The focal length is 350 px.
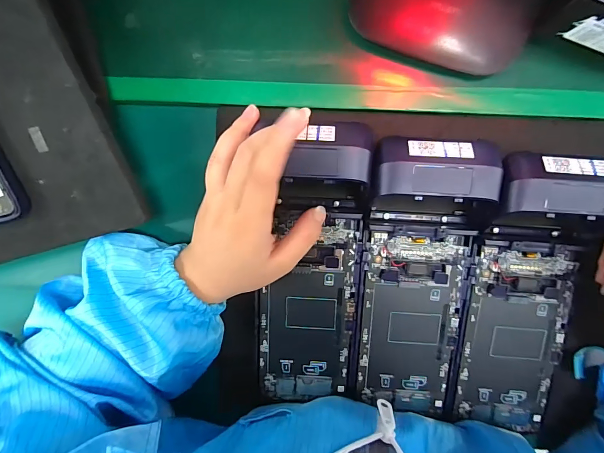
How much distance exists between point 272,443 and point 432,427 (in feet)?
0.389

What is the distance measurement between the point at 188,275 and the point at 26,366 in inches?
5.09

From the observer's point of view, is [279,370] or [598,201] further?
[279,370]

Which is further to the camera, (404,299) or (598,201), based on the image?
(404,299)

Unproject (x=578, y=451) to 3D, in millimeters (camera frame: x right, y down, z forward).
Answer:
(216, 176, 261)

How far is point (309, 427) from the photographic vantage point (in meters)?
0.237

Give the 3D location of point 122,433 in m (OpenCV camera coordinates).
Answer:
(-0.114, 0.132, 0.221)

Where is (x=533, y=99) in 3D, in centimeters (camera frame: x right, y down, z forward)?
(16.5, -8.9, 25.0)

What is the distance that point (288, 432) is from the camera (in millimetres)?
234

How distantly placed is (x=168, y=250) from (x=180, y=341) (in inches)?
2.66

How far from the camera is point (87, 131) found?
0.699ft

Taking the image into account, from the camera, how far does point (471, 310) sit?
0.266m

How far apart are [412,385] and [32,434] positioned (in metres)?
0.256

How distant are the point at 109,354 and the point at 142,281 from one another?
6.2 centimetres

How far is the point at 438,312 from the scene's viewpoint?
0.268 metres

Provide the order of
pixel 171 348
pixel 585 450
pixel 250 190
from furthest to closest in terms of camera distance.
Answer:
1. pixel 585 450
2. pixel 171 348
3. pixel 250 190

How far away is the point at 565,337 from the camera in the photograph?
26.4 cm

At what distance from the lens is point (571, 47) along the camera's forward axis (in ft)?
0.748

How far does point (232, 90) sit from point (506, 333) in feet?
0.910

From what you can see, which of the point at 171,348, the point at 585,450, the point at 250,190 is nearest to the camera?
the point at 250,190

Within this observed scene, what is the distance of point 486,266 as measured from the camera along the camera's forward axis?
0.849ft

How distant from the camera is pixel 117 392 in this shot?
0.835 feet

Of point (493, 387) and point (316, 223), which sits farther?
point (493, 387)
